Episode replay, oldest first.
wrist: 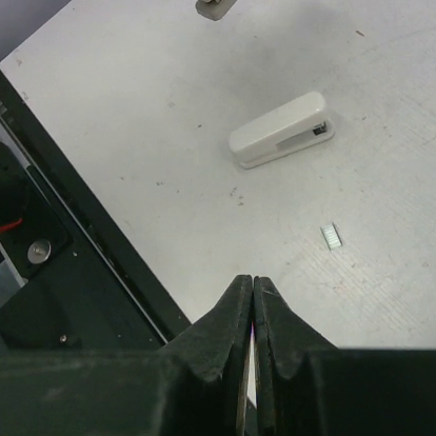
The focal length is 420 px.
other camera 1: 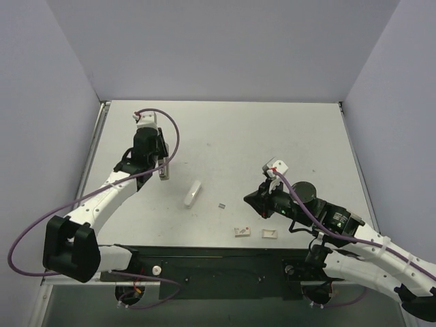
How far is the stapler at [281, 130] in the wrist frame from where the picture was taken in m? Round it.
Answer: About 0.39 m.
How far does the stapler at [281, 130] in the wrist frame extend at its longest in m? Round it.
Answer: It's about 0.10 m long.
